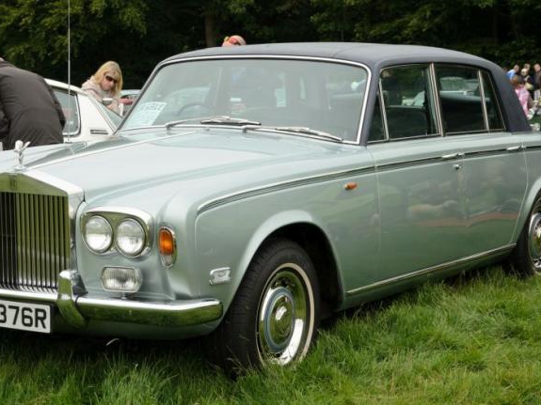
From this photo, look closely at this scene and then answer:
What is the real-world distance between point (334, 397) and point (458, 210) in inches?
72.1

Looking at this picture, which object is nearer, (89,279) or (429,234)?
(89,279)

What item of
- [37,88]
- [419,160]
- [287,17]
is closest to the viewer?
[419,160]

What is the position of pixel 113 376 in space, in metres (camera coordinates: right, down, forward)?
(-0.64, 0.71, 3.97)

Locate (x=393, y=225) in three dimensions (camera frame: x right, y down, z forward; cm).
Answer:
(61, 11, 487)

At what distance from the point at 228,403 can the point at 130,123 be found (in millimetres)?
2221

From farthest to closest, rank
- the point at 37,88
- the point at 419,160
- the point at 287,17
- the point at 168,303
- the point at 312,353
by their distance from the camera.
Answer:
the point at 287,17 > the point at 37,88 > the point at 419,160 > the point at 312,353 > the point at 168,303

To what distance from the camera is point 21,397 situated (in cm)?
383

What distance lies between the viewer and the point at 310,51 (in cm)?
526

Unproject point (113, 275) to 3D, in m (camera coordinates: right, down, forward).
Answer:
(-0.61, 0.28, 3.76)

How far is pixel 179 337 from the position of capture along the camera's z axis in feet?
12.8

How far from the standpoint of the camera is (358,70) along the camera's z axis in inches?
201

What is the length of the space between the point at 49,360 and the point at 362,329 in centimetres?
152

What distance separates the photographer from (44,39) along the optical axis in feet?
119

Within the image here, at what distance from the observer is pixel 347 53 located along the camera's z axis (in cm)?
522

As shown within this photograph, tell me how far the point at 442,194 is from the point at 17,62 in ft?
110

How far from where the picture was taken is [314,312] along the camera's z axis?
4.42 metres

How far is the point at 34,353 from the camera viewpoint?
447 cm

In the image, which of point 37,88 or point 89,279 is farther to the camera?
point 37,88

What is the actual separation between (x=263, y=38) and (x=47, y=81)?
3073cm

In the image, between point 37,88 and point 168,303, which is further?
point 37,88

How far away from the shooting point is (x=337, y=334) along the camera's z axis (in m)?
4.77

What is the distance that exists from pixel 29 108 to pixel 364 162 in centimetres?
344
